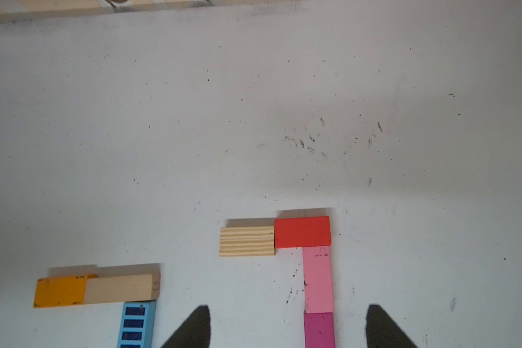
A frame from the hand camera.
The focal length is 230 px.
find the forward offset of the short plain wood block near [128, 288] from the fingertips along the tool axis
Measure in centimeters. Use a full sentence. Counting only the direction the gripper points, the short plain wood block near [128, 288] is ahead of the jaw tips by 12.0 cm.
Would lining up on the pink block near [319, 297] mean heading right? yes
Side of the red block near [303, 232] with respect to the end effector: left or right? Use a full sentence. To center on the red block near [303, 232], the arm must translate right.
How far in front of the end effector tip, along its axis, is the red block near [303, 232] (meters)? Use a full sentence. Along where the gripper points, the separation between its tips and the red block near [303, 232] is 0.149 m.
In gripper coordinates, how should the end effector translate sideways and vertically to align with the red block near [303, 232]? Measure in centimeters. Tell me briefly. You'd move 2.1 cm right and 6.7 cm down.
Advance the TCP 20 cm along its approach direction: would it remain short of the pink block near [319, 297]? no
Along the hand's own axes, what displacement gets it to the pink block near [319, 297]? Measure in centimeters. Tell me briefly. Move 3.7 cm right, 11.3 cm down and 10.7 cm forward.
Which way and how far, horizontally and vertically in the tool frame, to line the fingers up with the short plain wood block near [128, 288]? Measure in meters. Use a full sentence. It's 0.173 m left and 0.118 m down in the gripper's frame.
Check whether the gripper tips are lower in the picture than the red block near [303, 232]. Yes.
